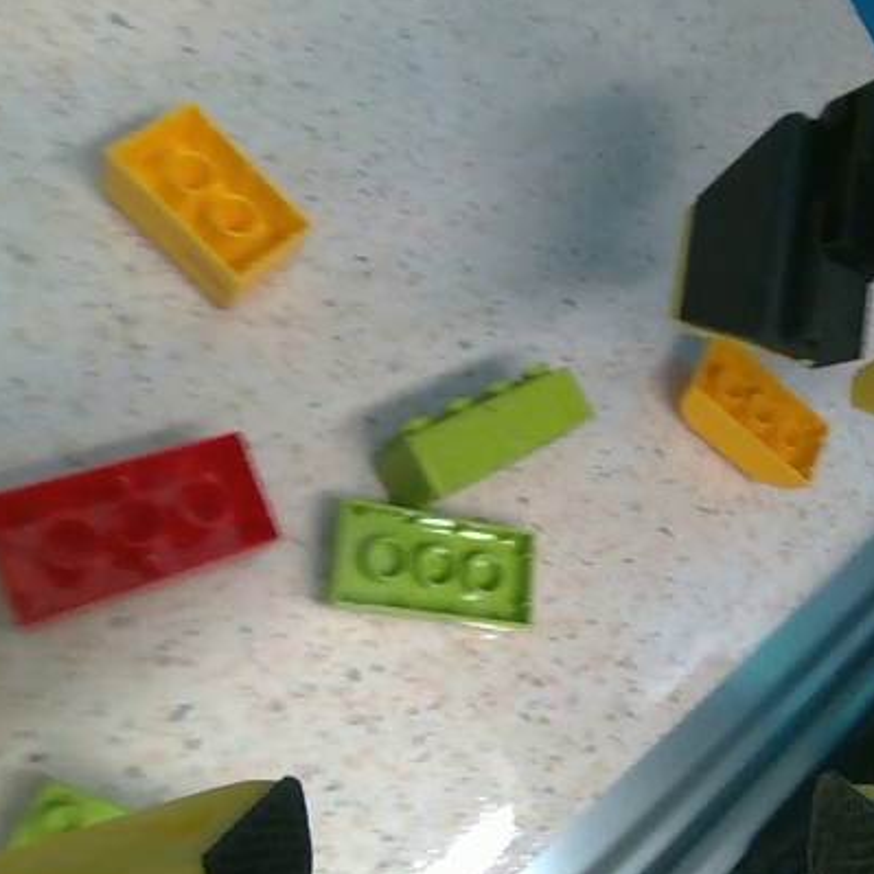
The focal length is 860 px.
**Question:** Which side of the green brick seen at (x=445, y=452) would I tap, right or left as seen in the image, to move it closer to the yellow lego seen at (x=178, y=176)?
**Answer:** right

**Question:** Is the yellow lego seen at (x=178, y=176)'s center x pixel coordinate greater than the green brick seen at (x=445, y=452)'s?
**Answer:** no

